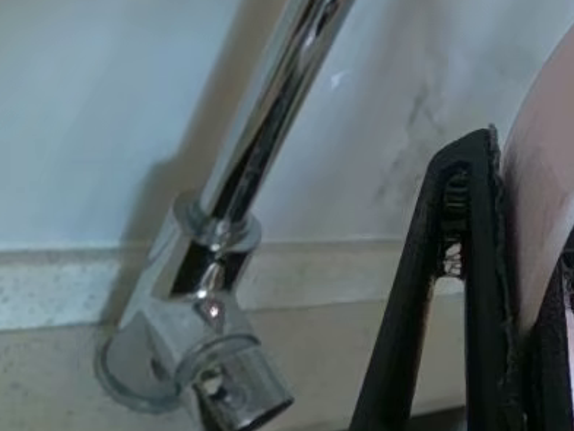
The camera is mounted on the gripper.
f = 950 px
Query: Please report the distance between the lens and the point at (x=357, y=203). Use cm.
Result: I'd estimate 61.6 cm.
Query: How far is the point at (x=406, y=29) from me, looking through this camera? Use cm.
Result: Approximately 53.4 cm.
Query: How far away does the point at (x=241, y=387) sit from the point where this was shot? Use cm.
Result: That's 46.1 cm.
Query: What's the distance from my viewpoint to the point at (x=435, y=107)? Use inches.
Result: 23.2 in from the camera.
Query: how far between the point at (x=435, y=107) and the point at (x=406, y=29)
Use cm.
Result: Approximately 7.1 cm.
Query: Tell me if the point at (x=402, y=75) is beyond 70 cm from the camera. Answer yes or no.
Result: no
